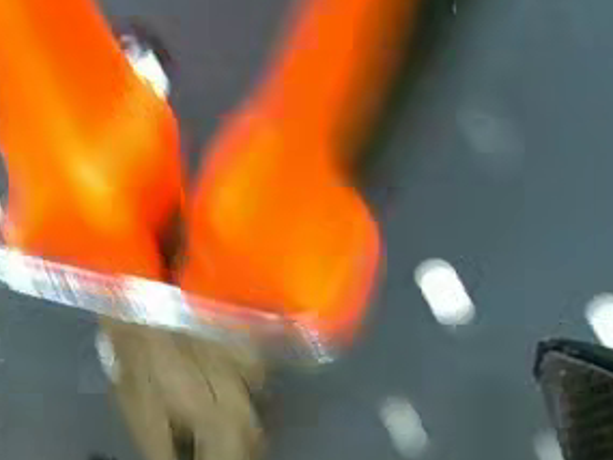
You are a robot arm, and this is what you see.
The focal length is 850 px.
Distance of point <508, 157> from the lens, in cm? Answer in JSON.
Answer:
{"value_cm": 12.1}
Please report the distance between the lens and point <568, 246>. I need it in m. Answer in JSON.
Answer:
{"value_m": 0.125}
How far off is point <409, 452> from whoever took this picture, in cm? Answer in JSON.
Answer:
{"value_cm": 13.5}
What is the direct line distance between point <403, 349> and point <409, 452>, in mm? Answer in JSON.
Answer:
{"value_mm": 17}
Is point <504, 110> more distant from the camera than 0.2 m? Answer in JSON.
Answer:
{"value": false}
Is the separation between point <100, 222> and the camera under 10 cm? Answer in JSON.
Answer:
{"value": true}
